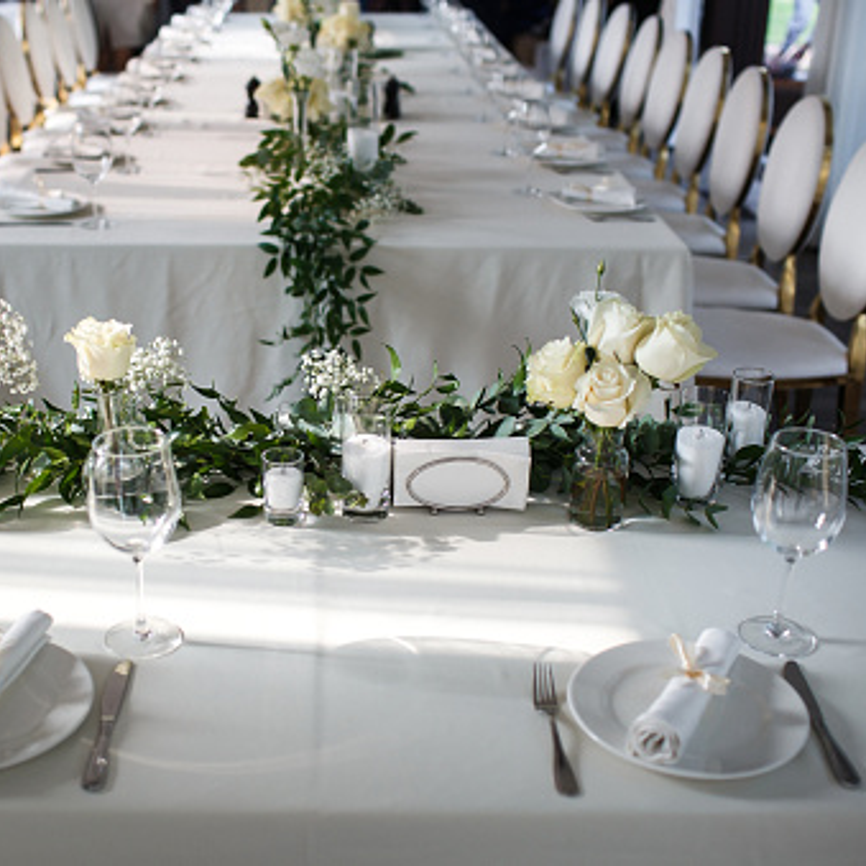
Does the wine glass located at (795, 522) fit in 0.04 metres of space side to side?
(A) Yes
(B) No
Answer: B
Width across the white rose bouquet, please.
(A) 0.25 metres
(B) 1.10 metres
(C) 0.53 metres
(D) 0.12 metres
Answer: A
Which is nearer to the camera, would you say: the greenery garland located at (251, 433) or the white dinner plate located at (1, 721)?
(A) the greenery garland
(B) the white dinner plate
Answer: B
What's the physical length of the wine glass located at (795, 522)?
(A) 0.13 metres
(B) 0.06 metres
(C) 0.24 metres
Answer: C
